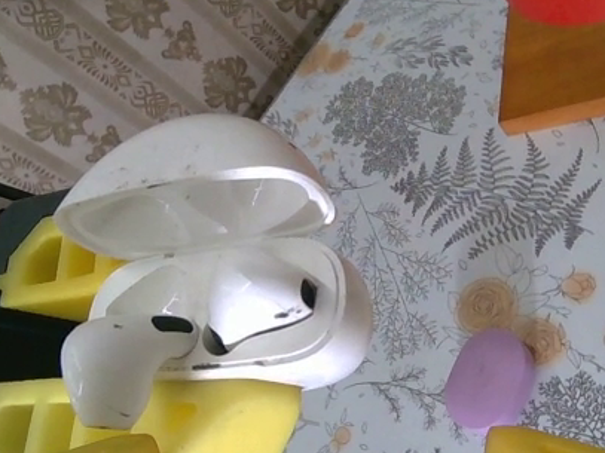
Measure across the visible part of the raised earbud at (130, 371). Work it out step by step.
True size ~ 1.7 cm
Opposite edges: (130, 315), (130, 428)
Apparent size = 428 - 315 = 113 px
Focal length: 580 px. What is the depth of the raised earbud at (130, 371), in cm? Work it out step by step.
Depth = focal length * true size / apparent size = 580 * 1.7 / 113 = 8.7 cm
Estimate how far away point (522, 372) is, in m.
0.313
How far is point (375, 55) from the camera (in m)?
0.561
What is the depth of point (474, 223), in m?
0.405
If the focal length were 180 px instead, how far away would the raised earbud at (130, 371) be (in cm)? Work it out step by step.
Depth = focal length * true size / apparent size = 180 * 1.7 / 113 = 2.7 cm
